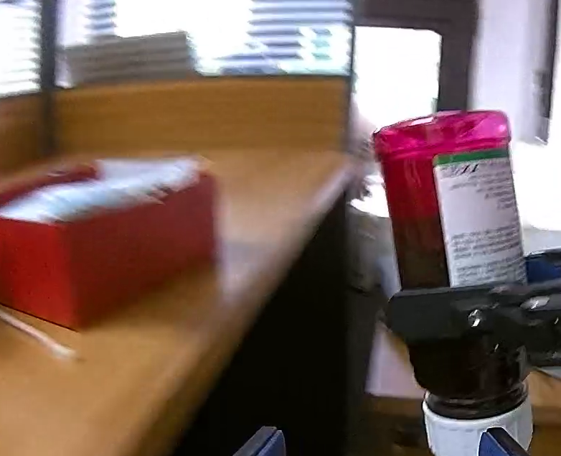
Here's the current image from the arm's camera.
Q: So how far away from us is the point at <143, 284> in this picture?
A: Roughly 33.8 cm from the viewpoint.
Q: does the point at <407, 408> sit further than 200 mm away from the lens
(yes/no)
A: Yes
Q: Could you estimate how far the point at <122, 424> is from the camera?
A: That's 20.8 cm.
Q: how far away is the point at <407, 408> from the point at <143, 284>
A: Somewhere around 34.8 cm.
